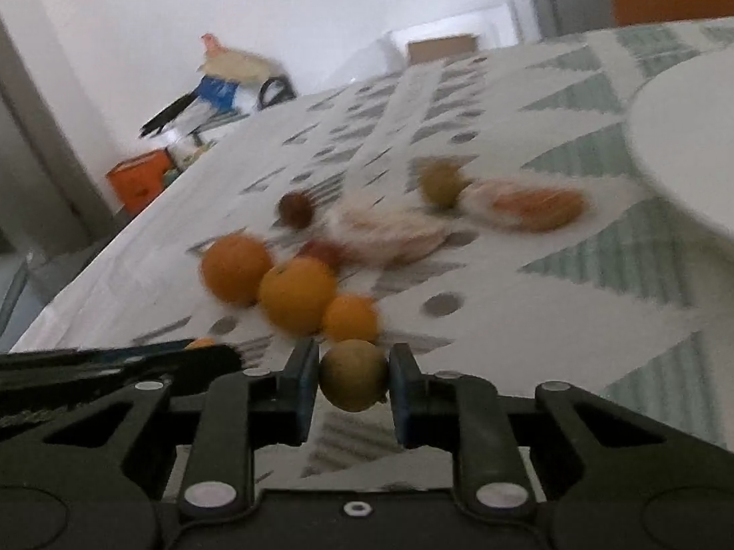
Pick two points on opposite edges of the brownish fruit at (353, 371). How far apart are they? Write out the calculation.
Physical span ≈ 1.9 cm
Edge pixels: (353, 340), (353, 412)
Apparent span = 412 − 340 = 72 px
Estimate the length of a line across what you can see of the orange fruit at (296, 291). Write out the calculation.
Physical span ≈ 3.6 cm
Edge pixels: (280, 327), (312, 258)
Apparent span = √((312 − 280)² + (327 − 258)²) = 76 px
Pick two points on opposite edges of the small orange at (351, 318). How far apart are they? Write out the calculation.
Physical span ≈ 2.3 cm
Edge pixels: (324, 317), (378, 319)
Apparent span = √((378 − 324)² + (319 − 317)²) = 54 px
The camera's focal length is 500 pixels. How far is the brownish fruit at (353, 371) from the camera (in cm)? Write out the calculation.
Distance from the camera = focal length × physical span ÷ apparent span = 500 × 1.9 ÷ 72 = 13.2 cm
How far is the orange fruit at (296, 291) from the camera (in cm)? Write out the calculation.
Distance from the camera = focal length × physical span ÷ apparent span = 500 × 3.6 ÷ 76 = 23.7 cm
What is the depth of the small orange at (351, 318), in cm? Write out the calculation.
Distance from the camera = focal length × physical span ÷ apparent span = 500 × 2.3 ÷ 54 = 21.3 cm
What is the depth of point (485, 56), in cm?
46.2
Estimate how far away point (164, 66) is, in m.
2.074
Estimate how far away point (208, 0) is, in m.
1.803
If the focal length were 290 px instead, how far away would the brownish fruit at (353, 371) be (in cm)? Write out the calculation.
Distance from the camera = focal length × physical span ÷ apparent span = 290 × 1.9 ÷ 72 = 7.7 cm
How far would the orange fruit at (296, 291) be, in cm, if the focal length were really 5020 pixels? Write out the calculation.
Distance from the camera = focal length × physical span ÷ apparent span = 5020 × 3.6 ÷ 76 = 237.8 cm
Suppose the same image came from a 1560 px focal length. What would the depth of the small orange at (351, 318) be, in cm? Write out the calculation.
Distance from the camera = focal length × physical span ÷ apparent span = 1560 × 2.3 ÷ 54 = 66.4 cm
